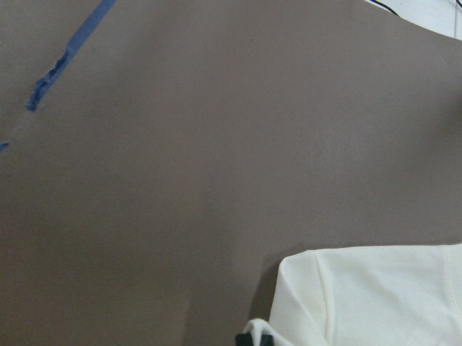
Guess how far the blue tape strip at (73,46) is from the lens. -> 25.3 centimetres
